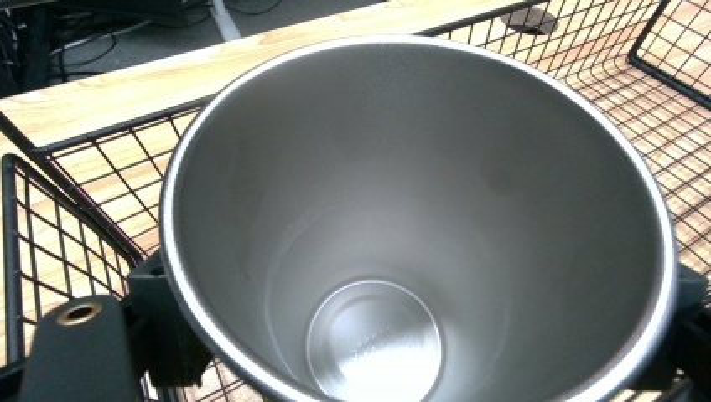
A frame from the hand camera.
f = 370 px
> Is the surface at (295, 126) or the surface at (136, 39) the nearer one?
The surface at (295, 126)
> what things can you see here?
there's a metal cup, a wire basket, a wooden surface, some cables and dark gripper parts at the edges.
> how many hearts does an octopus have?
an octopus has three hearts.
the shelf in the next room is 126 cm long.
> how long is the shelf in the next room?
126 cm
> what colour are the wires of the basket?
black
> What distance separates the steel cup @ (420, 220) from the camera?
Roughly 11.3 centimetres
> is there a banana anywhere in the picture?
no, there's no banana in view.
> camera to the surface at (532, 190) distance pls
Roughly 8.5 centimetres
